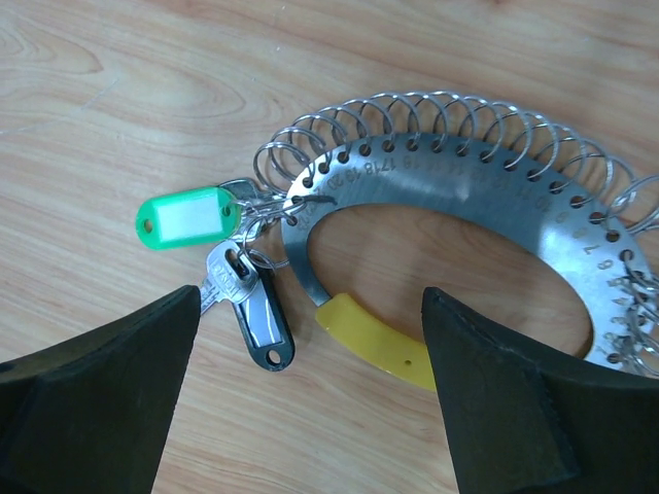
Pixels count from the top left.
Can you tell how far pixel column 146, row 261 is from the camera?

Maybe 17.7 cm.

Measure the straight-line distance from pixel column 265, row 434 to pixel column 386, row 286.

Roughly 9.5 cm.

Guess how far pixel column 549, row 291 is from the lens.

I'd estimate 14.3 cm.

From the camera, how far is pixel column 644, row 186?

That's 12.8 cm.

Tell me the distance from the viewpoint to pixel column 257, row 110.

15.0 cm from the camera.

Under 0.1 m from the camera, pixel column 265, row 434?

no

